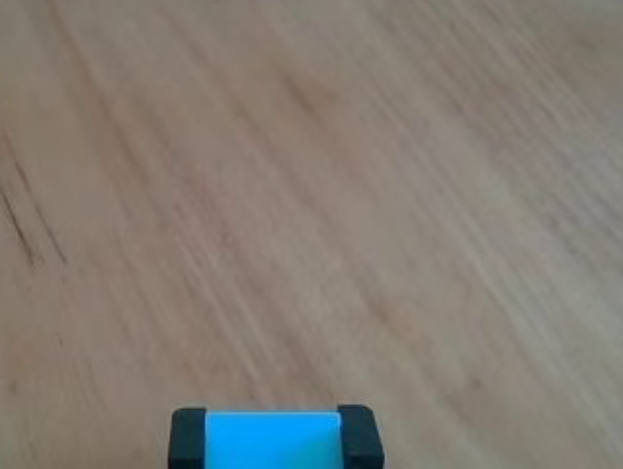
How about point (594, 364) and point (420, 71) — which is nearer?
point (594, 364)

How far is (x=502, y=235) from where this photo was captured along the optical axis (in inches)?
9.54

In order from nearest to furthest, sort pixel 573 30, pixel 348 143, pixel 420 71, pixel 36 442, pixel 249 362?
1. pixel 36 442
2. pixel 249 362
3. pixel 348 143
4. pixel 420 71
5. pixel 573 30

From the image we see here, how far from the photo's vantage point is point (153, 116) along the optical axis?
24.9 centimetres

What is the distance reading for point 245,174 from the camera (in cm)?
24.1

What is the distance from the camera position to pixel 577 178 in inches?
10.17

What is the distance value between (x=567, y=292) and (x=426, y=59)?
9.7 centimetres

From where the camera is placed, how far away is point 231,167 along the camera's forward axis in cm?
24.2

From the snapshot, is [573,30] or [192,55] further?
[573,30]

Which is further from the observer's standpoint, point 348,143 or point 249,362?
point 348,143

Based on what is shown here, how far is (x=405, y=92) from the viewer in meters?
0.269

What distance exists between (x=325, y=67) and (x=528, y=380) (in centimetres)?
12.4

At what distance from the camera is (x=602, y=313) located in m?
0.233

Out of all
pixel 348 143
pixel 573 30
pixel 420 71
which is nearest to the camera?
pixel 348 143

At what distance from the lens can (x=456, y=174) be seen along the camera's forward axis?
25.3cm

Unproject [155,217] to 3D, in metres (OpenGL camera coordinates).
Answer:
(-0.047, 0.005, -0.228)

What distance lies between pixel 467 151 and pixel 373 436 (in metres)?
0.128

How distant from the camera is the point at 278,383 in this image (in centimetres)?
20.7

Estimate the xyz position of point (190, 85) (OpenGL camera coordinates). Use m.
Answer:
(-0.041, 0.051, -0.258)

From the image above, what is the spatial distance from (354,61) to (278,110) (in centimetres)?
3.7

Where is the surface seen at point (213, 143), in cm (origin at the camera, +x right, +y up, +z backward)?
(-3.2, 2.9, -24.6)

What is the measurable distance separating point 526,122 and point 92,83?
0.147 meters

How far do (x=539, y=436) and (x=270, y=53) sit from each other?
151mm
